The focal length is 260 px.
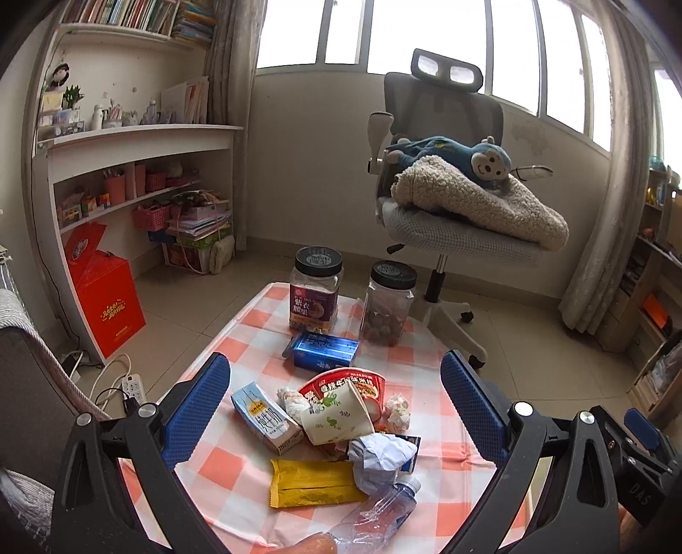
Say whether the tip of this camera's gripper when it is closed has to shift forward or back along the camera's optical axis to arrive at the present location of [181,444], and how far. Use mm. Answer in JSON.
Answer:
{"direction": "back", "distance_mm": 68}

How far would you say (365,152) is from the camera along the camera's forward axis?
1.186 meters

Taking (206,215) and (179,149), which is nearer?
(179,149)

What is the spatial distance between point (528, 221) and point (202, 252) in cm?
134.5

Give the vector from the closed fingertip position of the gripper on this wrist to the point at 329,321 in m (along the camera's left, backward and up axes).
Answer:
(0.013, -0.412, -0.046)

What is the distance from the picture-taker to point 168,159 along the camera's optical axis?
1.035 meters

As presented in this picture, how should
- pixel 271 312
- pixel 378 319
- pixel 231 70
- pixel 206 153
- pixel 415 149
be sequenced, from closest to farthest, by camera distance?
pixel 378 319, pixel 271 312, pixel 415 149, pixel 231 70, pixel 206 153

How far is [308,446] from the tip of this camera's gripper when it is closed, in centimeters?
29.1

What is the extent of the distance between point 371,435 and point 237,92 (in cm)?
147.9

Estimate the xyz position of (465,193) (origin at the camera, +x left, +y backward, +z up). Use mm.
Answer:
(-297, -523, 204)

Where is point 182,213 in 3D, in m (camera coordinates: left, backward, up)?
(0.746, -1.093, 0.335)

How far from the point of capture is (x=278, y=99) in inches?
44.24

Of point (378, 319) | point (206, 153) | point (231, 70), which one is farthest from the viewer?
point (206, 153)

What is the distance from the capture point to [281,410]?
35.0cm

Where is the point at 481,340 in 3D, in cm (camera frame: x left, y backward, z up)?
(-63.4, -99.8, -25.3)

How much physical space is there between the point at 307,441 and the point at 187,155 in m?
1.533

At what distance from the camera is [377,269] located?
0.519 metres

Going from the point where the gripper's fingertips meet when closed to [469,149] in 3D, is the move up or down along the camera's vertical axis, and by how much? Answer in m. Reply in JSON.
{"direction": "up", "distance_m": 0.392}

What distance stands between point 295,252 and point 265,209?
30.2cm

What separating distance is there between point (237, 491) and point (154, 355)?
2.317ft

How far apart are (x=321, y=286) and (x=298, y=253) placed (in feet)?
0.268

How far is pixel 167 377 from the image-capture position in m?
0.675

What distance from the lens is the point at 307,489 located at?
256 mm

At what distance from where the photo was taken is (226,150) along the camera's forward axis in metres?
1.191

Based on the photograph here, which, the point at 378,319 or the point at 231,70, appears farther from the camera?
the point at 231,70

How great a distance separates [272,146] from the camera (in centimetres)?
124.4

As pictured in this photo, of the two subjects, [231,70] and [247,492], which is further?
[231,70]
